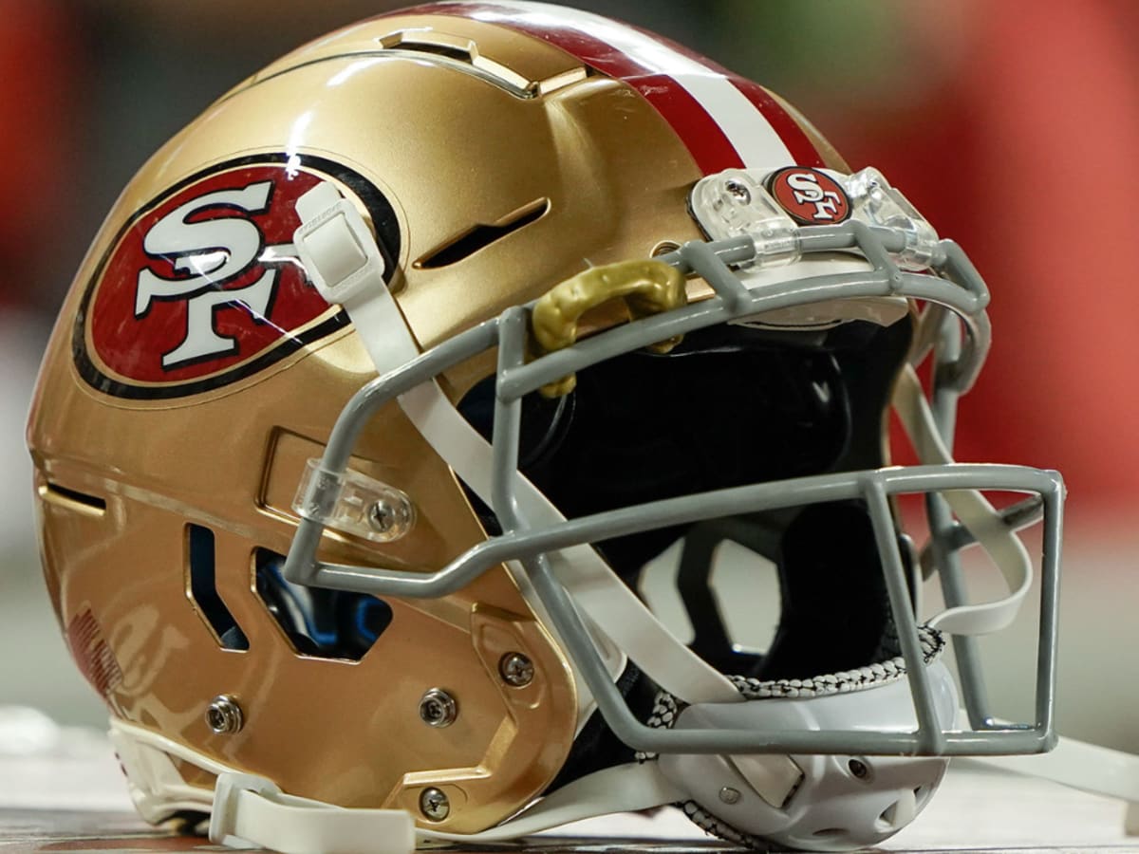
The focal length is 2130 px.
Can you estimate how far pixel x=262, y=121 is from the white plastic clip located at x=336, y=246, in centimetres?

8cm

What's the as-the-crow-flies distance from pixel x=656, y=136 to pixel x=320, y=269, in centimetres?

11cm

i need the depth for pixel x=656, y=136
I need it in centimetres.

66cm

